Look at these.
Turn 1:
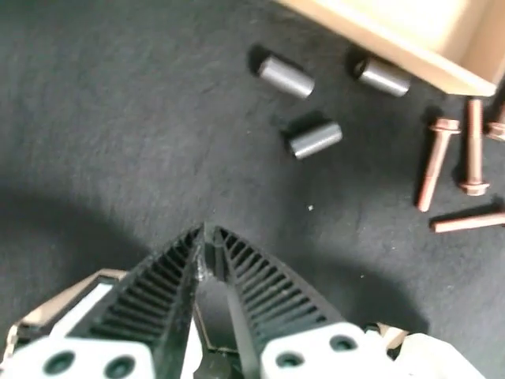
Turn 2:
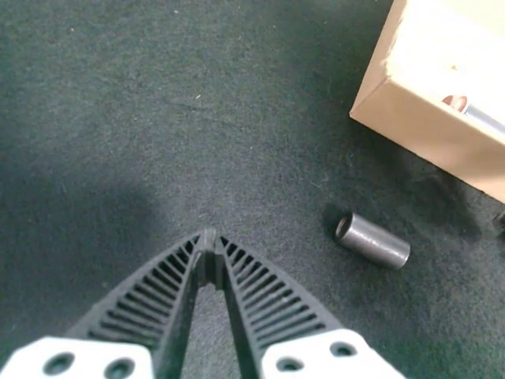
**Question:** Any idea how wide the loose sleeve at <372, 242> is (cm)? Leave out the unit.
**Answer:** 1.6

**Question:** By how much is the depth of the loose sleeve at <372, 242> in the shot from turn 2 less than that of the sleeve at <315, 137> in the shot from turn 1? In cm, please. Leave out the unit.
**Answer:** 8.3

